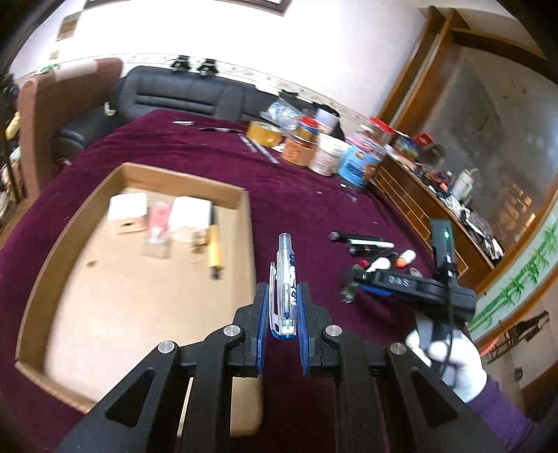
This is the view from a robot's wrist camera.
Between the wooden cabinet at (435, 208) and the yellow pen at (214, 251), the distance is 115 cm.
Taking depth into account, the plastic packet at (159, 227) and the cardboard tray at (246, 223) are 11 cm apart.
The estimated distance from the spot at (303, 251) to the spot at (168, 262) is 19 cm.
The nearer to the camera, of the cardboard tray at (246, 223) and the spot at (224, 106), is the cardboard tray at (246, 223).
